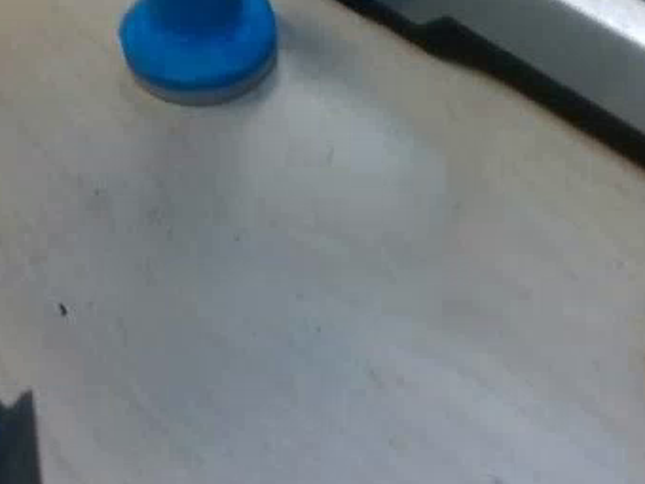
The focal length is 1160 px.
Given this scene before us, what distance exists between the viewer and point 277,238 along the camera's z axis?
345mm

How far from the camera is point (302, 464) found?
0.303m

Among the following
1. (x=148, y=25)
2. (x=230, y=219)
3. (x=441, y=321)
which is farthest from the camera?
(x=148, y=25)

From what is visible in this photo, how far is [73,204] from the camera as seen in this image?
35.6 centimetres

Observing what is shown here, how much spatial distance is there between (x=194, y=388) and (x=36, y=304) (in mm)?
54

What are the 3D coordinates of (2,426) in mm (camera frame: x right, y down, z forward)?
(-27, 15, 100)

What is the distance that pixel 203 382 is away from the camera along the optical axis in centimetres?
31.8

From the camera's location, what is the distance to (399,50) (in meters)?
0.389

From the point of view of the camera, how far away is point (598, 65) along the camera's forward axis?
1.073 ft

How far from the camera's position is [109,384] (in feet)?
1.047

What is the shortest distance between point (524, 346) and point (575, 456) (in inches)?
1.35

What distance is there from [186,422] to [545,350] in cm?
9.9

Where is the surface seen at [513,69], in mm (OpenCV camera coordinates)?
(64, -58, 382)

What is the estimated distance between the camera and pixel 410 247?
13.45 inches

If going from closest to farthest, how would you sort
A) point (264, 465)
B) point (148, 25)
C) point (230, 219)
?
point (264, 465), point (230, 219), point (148, 25)

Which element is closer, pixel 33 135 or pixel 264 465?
pixel 264 465

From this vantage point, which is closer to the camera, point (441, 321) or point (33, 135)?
point (441, 321)

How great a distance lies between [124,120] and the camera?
1.230ft

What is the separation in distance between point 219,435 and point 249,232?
66 millimetres

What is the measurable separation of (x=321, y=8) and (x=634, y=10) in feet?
0.400

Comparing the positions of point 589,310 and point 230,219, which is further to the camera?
point 230,219

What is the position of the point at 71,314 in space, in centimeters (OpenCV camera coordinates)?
(-7.1, 2.0, 33.3)

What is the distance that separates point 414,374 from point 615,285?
0.214ft
